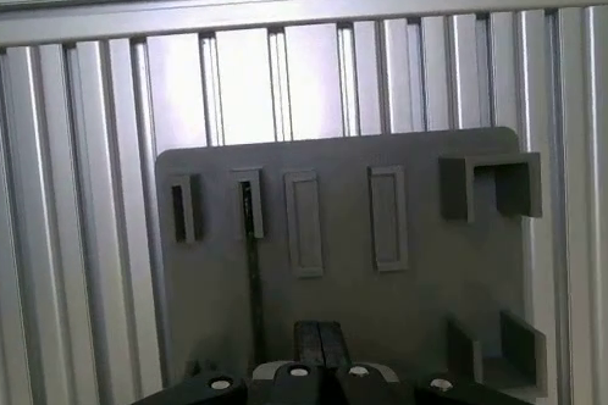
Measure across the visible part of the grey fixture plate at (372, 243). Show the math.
Actual span: about 20.6 cm
Edge pixels: (165, 270), (522, 247)
Apparent span = sqrt((522 - 165)^2 + (270 - 247)^2) = 358 px
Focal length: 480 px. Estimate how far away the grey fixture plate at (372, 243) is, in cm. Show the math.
Depth = focal length * actual span / apparent span = 480 * 20.6 / 358 = 27.6 cm
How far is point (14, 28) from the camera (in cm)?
27.1
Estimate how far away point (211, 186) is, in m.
0.272
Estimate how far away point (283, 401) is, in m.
0.094
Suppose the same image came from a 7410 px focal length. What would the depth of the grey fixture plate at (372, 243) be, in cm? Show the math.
Depth = focal length * actual span / apparent span = 7410 * 20.6 / 358 = 426.4 cm
